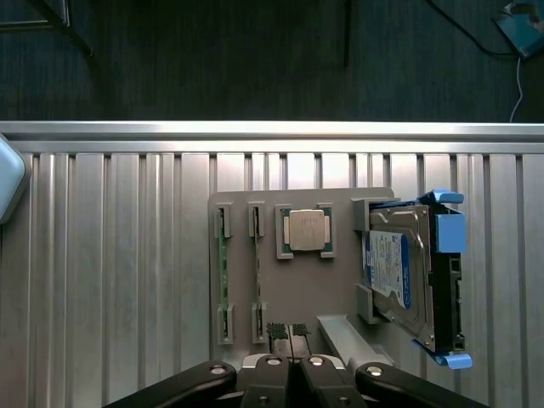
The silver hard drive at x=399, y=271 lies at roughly 273mm from the camera.
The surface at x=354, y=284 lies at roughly 373mm from the camera.
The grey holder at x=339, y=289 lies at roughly 372mm from the camera.
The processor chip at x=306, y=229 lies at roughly 359mm from the camera.
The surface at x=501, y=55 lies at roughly 1320mm from the camera.
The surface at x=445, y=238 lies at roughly 223mm from the camera.
